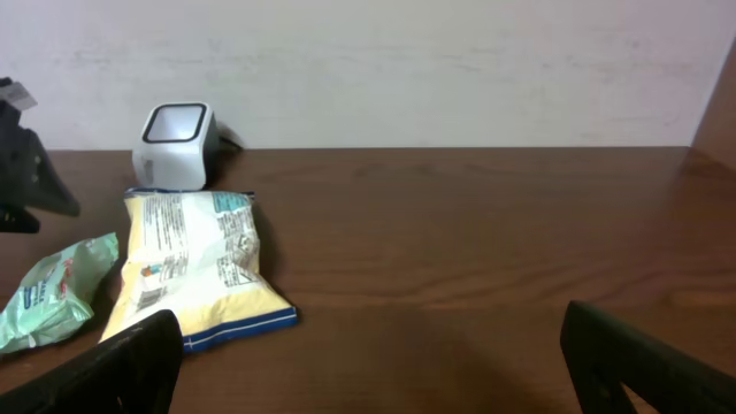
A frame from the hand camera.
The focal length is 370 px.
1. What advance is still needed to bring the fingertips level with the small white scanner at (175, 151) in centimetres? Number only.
37.3
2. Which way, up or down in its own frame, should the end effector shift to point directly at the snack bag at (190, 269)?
down
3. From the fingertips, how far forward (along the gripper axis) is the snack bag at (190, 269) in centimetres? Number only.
18.2
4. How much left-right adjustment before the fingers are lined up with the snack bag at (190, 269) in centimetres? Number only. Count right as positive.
-14.4
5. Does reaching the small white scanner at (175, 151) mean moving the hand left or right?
left
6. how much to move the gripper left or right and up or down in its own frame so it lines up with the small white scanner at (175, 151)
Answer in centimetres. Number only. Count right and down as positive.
[-23.7, 5.9]
